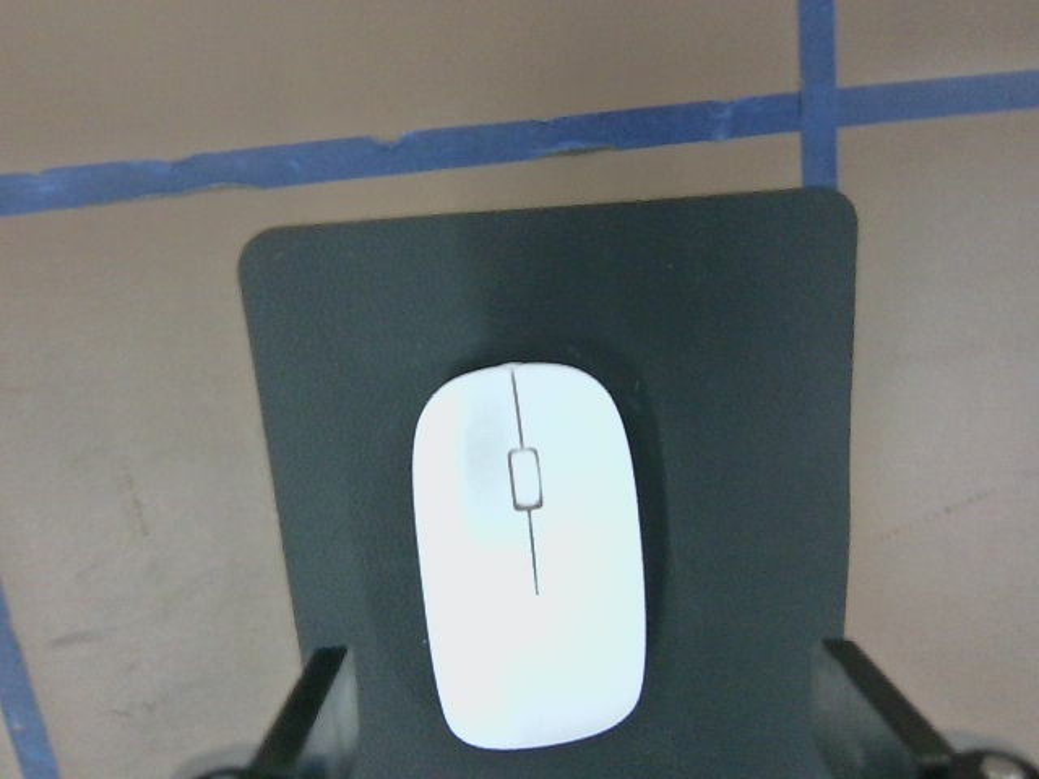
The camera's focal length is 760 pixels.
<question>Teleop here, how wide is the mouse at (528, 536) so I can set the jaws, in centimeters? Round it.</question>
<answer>around 6 cm</answer>
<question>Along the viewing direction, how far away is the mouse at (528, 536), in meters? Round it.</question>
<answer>around 0.19 m</answer>
